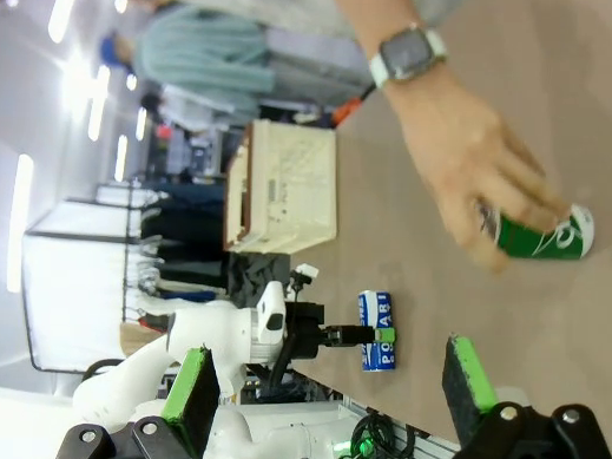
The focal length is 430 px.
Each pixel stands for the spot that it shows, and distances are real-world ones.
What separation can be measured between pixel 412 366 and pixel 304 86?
55.06 inches

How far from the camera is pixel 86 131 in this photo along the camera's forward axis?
122.06 inches

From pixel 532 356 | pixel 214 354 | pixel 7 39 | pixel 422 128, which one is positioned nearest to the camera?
pixel 422 128

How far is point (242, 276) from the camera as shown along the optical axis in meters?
1.969

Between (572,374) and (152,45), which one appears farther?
(152,45)

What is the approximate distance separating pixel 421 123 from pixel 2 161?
9.596 feet

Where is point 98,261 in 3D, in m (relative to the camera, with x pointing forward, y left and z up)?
(2.133, 1.119, -0.178)

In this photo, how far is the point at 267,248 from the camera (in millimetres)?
1121

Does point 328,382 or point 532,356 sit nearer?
point 532,356

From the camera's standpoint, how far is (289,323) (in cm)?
64.3

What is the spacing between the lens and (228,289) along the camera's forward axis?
198.8 centimetres

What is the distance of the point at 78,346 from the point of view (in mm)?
2057

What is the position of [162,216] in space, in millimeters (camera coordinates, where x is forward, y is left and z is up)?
(1913, 665, 57)

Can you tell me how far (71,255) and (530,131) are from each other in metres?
2.284

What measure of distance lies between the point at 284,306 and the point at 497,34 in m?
0.479

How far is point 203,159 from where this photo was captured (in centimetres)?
343.9

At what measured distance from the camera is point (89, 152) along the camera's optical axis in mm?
3097
